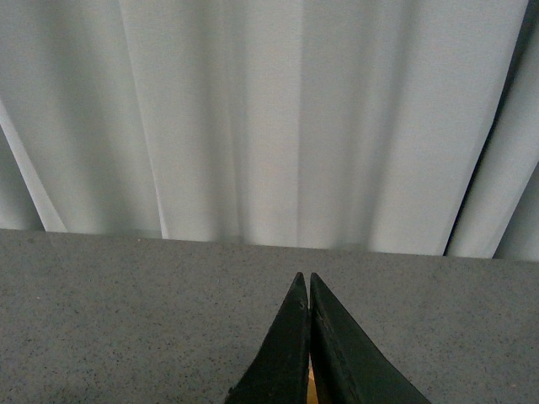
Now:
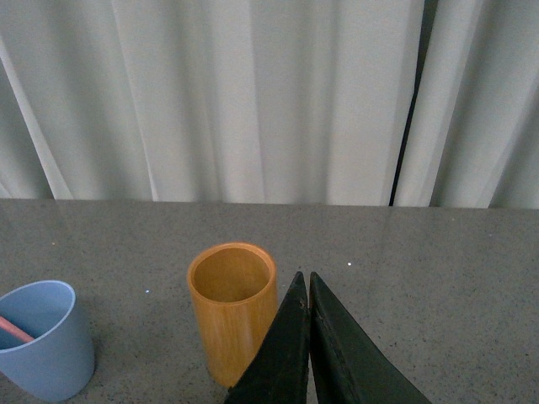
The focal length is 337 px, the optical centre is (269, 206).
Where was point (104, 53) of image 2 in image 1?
[108, 63]
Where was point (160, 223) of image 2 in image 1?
[170, 271]
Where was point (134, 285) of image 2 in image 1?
[137, 368]
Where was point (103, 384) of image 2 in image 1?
out of view
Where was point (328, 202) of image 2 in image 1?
[373, 248]
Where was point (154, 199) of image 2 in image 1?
[164, 236]
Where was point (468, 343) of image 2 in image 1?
out of view
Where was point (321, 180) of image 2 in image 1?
[365, 222]
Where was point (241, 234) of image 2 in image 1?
[270, 291]
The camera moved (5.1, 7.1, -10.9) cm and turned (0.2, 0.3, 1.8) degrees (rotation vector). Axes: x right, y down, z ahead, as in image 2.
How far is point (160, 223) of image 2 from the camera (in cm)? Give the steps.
In image 1: (170, 271)
Lens distortion: small
With the camera's turn undone = (170, 271) rotated by (-0.2, -0.3, -1.8) degrees = (170, 275)
Disparity in y = 275 - 223 = 52 px
Pixels from centre = 275 - 206 = 69 px
Depth = (focal length × move down - pixels from centre × move ahead) / disparity = (337 × 7.1 - 69 × (-10.9)) / 52 = (2392.7 - (-752.1)) / 52 = 3144.8 / 52 = 60.5 cm
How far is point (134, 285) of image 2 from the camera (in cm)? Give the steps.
In image 1: (137, 368)
Lens distortion: small
With the camera's turn undone = (137, 368) rotated by (-0.2, -0.3, -1.8) degrees = (140, 374)
Disparity in y = 374 - 285 = 89 px
Pixels from centre = 374 - 206 = 168 px
Depth = (focal length × move down - pixels from centre × move ahead) / disparity = (337 × 7.1 - 168 × (-10.9)) / 89 = (2392.7 - (-1831.2)) / 89 = 4223.9 / 89 = 47.5 cm
